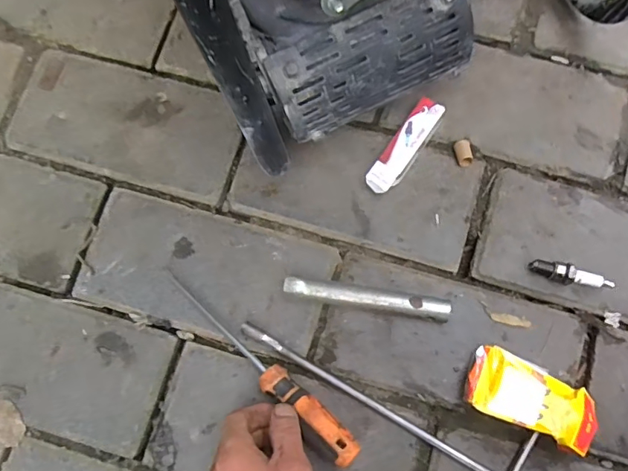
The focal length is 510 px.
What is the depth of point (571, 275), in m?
0.466
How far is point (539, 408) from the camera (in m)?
0.427
